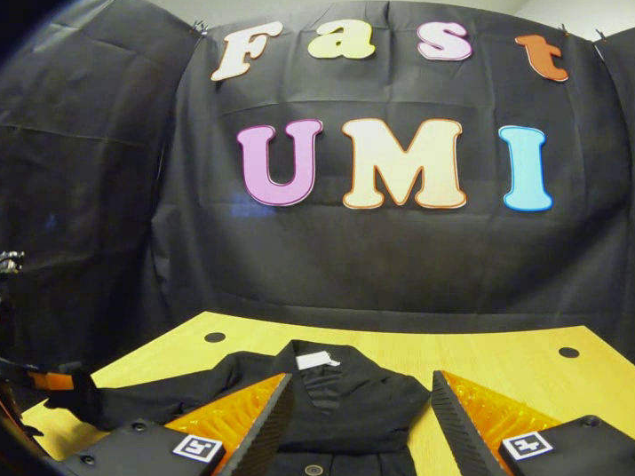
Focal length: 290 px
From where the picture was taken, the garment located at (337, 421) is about 31.5 cm away.
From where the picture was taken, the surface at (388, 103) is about 80.9 cm away.
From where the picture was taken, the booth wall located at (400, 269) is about 82.9 cm away.
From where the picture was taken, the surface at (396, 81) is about 80.2 cm away.
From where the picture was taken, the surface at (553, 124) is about 64.2 cm away.
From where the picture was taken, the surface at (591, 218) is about 62.0 cm away.
